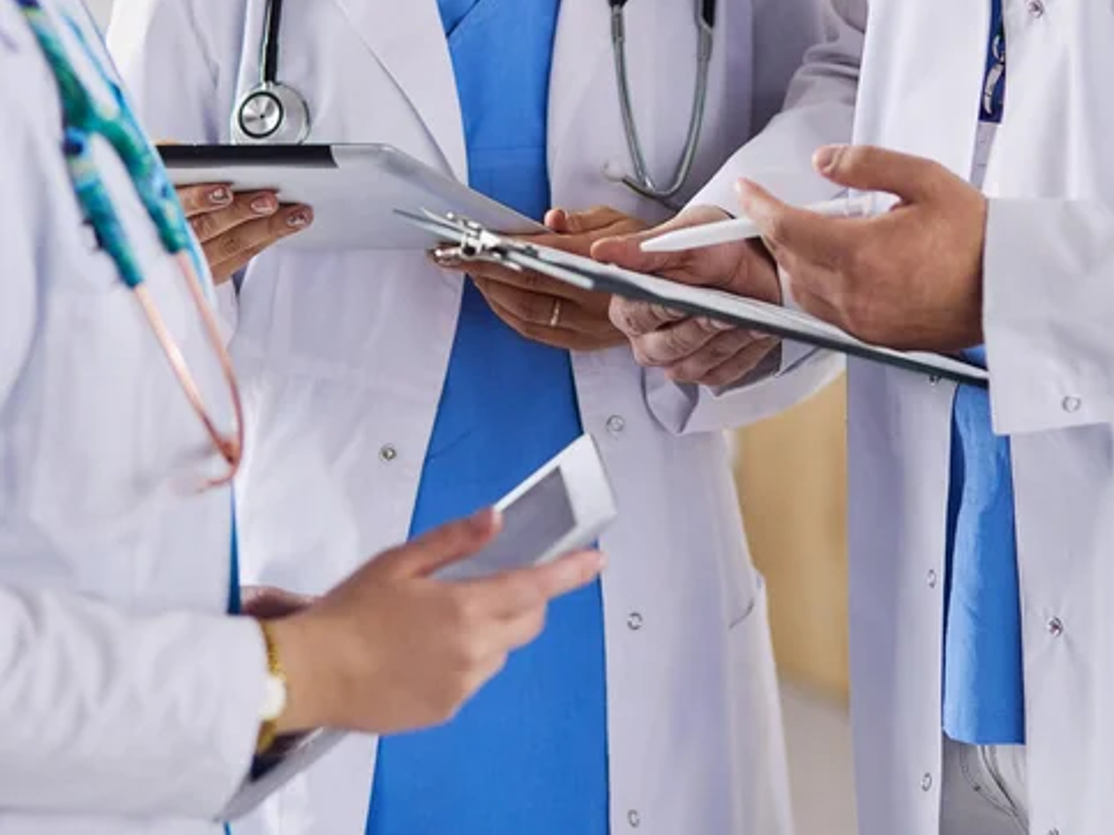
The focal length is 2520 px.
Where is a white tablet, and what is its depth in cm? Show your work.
Pixel: (520, 543)
Opposite edges: (220, 820), (598, 464)
Span in the image = sqrt((598 - 220)^2 + (820 - 464)^2) = 519 px
True span: about 23.3 cm
Depth = focal length * true span / span in the image = 2520 * 23.3 / 519 = 113.1 cm
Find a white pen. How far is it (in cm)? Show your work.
Pixel: (741, 227)
Opposite edges: (640, 247), (866, 204)
Span in the image = sqrt((866 - 640)^2 + (247 - 204)^2) = 230 px
True span: about 12.3 cm
Depth = focal length * true span / span in the image = 2520 * 12.3 / 230 = 134.8 cm
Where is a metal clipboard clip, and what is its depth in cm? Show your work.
Pixel: (494, 247)
Opposite edges: (395, 213), (593, 282)
Span in the image = sqrt((593 - 395)^2 + (282 - 213)^2) = 210 px
True span: about 10.6 cm
Depth = focal length * true span / span in the image = 2520 * 10.6 / 210 = 127.2 cm
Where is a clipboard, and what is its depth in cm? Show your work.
Pixel: (683, 296)
Opposite edges: (397, 213), (988, 384)
Span in the image = sqrt((988 - 397)^2 + (384 - 213)^2) = 615 px
True span: about 30.8 cm
Depth = focal length * true span / span in the image = 2520 * 30.8 / 615 = 126.2 cm
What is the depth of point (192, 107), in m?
1.678
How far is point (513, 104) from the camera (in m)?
1.687
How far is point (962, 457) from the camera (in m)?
1.528
